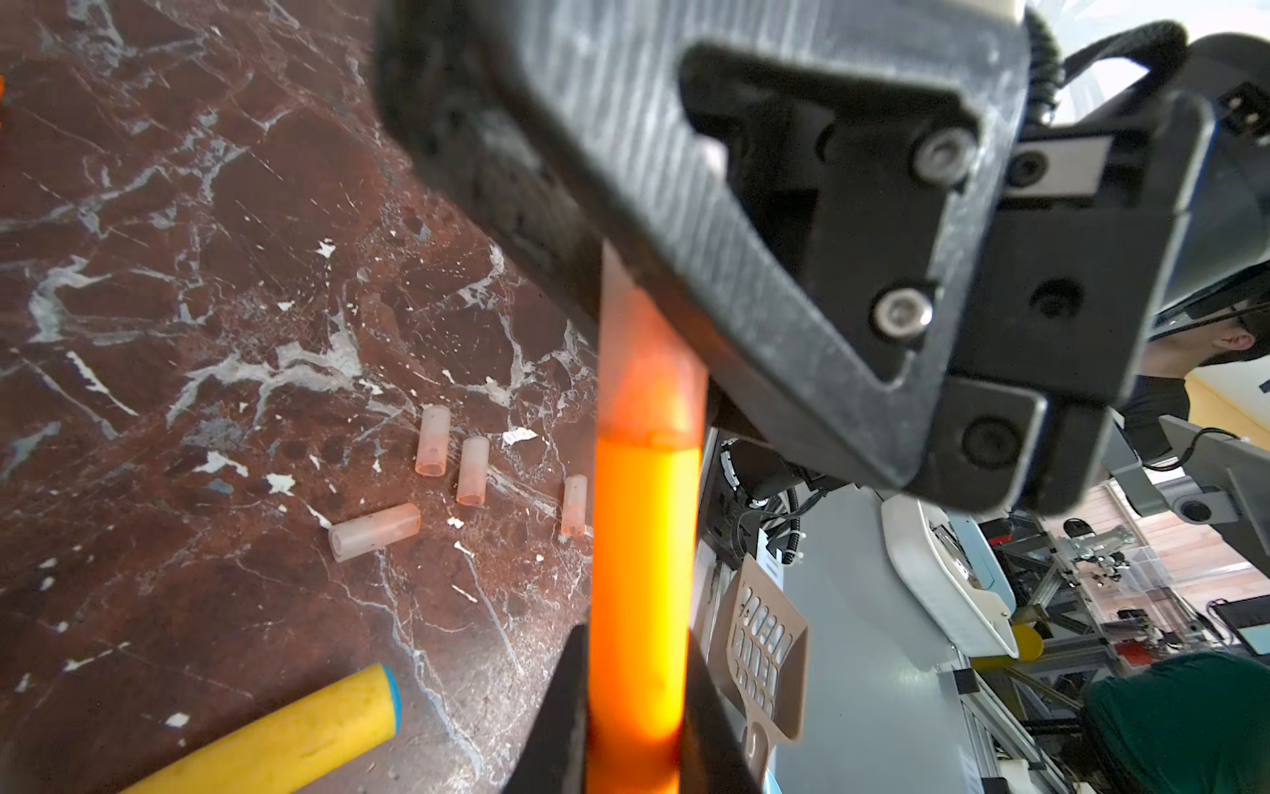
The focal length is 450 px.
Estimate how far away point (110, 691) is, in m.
0.14
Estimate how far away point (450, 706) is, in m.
0.21
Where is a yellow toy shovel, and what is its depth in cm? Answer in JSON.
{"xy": [295, 735], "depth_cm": 14.7}
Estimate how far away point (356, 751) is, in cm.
15.7
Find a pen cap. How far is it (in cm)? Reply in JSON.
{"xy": [645, 384], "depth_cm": 5.9}
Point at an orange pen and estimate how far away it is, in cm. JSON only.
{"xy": [642, 584], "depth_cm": 6.3}
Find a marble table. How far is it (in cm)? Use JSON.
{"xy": [172, 275], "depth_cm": 21.1}
